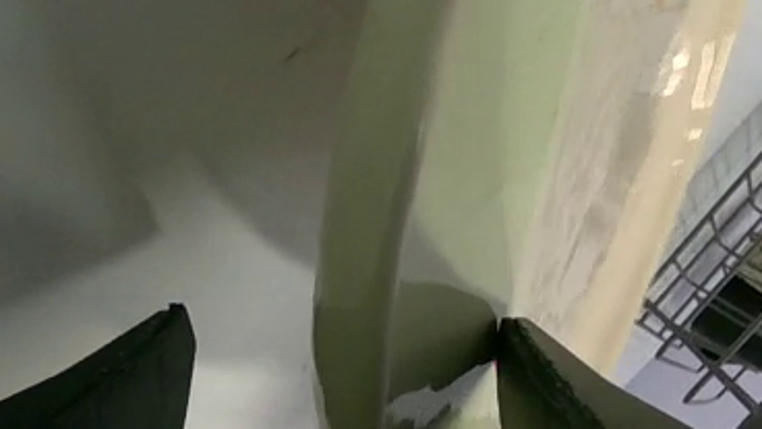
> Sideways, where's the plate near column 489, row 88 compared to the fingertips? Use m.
0.022m to the right
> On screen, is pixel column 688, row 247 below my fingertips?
no
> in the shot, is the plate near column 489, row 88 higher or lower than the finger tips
higher
